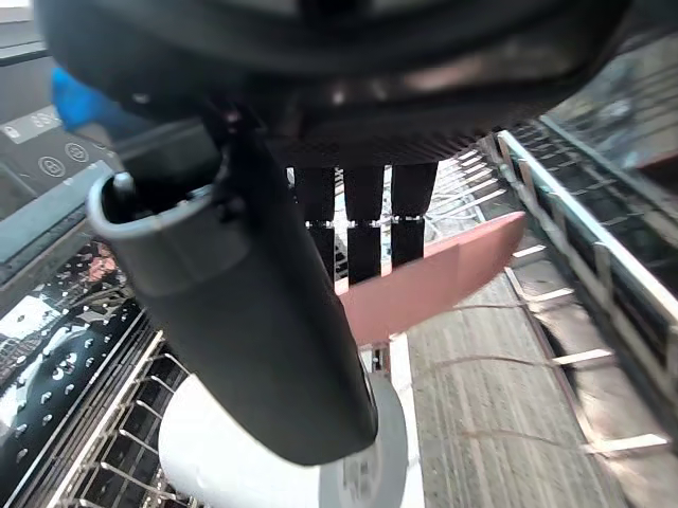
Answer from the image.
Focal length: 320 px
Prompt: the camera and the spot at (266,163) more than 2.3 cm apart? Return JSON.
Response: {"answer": true}

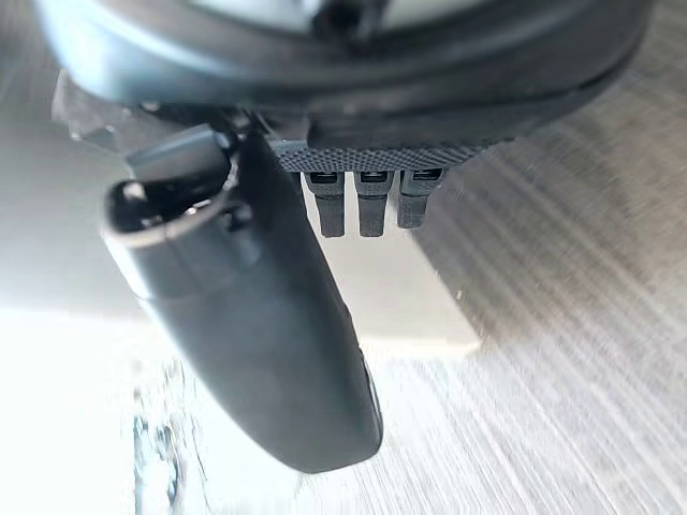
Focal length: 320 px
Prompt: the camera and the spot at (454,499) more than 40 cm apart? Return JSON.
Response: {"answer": true}

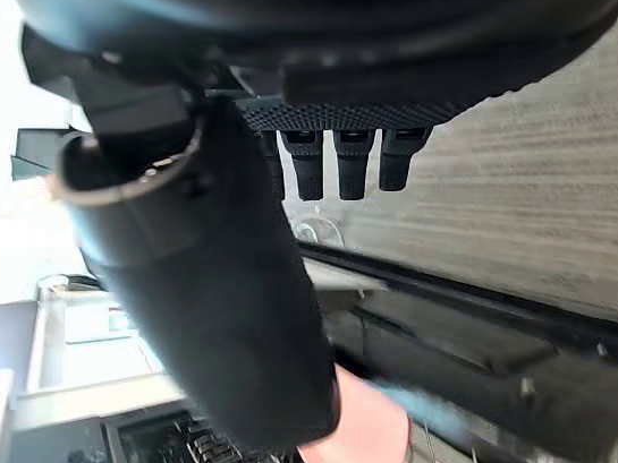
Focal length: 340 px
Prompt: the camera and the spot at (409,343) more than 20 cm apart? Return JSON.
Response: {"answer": false}

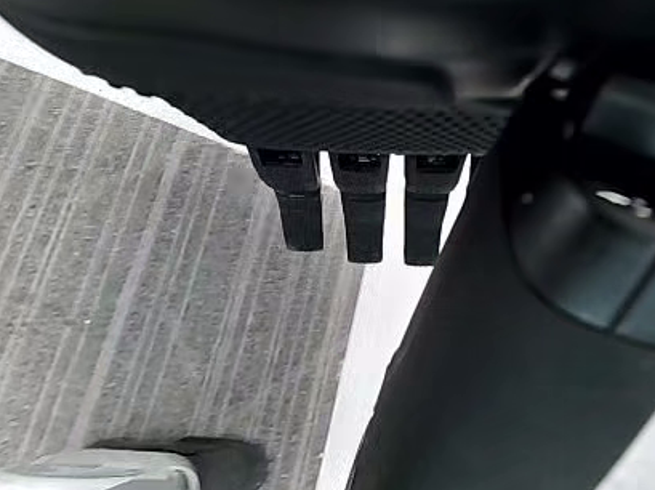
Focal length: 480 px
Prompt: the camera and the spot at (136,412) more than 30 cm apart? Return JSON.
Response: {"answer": true}

